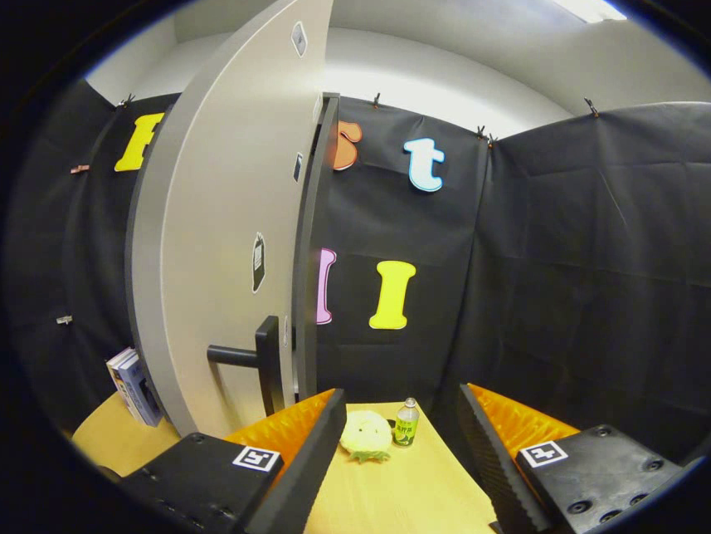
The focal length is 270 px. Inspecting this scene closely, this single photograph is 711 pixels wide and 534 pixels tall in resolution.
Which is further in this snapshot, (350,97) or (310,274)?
(350,97)

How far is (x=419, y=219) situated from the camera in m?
1.00

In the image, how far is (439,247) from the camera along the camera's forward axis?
40.30 inches

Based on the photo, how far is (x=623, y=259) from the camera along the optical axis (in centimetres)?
44.4

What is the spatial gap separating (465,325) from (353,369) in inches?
19.75

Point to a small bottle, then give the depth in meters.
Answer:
[406,423], 0.613 meters

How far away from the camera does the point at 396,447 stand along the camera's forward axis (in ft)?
2.01

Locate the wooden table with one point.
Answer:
(411, 497)

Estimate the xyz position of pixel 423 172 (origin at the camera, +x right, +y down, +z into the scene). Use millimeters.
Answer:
(249, -421, 967)

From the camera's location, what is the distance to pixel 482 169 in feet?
3.35

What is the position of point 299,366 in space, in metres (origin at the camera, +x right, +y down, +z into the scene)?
(-0.104, 0.195, 0.438)

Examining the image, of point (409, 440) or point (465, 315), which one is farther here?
point (465, 315)

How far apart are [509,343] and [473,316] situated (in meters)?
0.22

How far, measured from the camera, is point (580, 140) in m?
0.56

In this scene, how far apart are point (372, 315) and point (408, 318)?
0.482 feet

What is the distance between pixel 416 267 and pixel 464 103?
0.93 meters

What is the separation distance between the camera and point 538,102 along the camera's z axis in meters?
1.06

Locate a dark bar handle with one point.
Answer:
(259, 362)

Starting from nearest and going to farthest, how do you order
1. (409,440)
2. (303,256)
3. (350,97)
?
(303,256)
(409,440)
(350,97)

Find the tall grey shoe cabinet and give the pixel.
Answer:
(229,240)

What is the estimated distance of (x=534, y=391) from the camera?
65.8 cm
